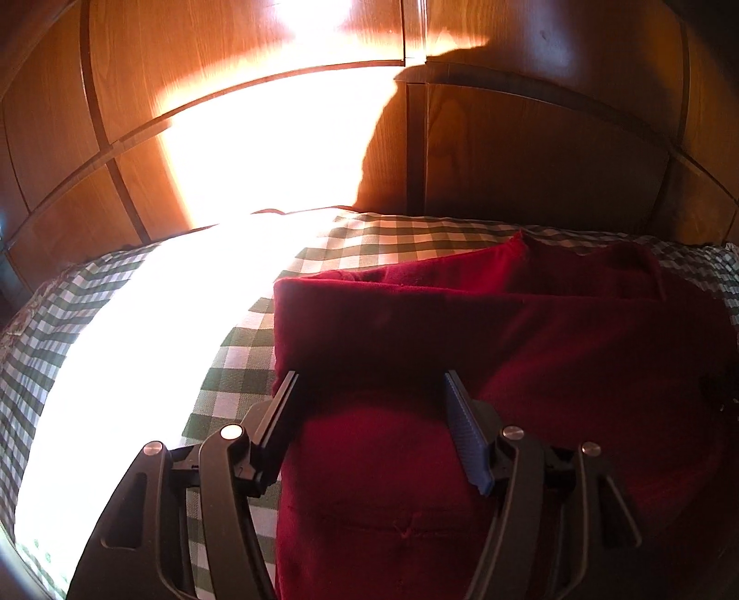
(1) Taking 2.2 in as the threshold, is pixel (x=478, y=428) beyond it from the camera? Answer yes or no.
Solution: yes
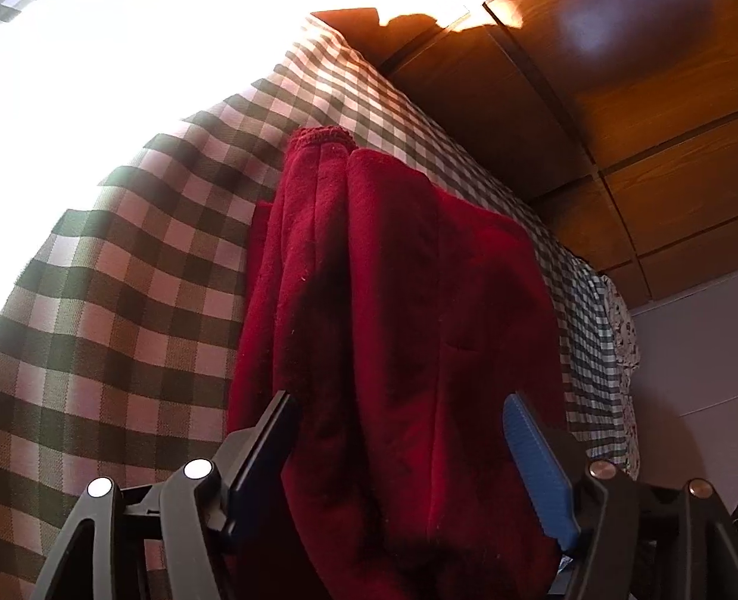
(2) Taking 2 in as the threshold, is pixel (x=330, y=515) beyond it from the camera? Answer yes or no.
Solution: yes
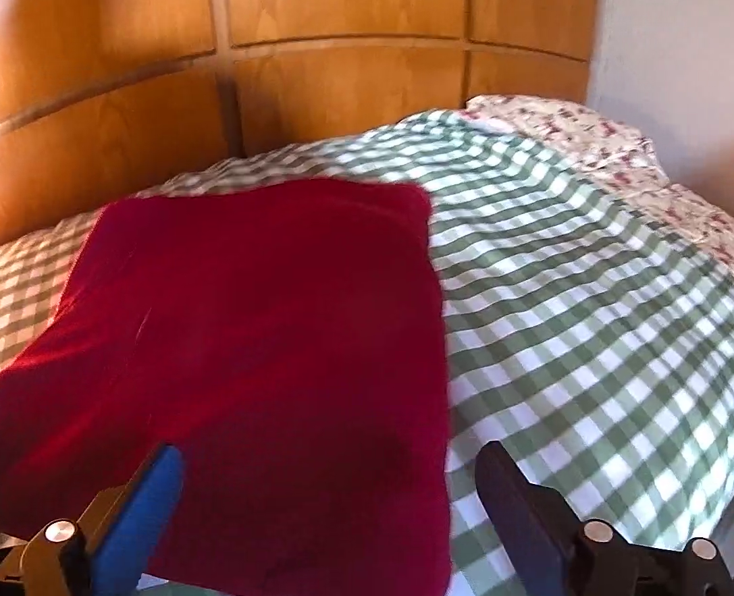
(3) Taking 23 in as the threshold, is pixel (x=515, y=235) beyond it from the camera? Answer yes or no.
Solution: no
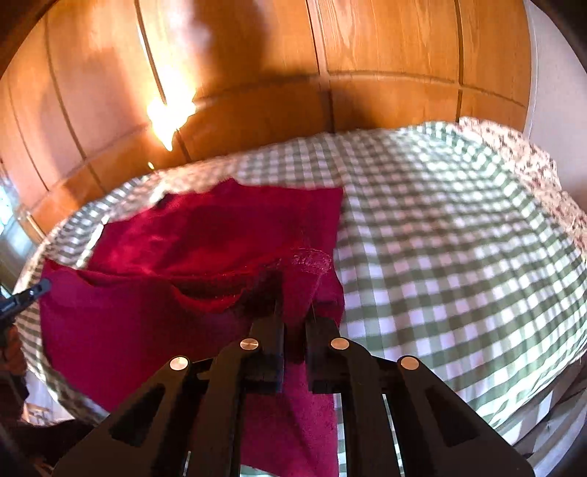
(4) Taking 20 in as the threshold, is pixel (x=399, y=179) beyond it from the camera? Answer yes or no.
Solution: no
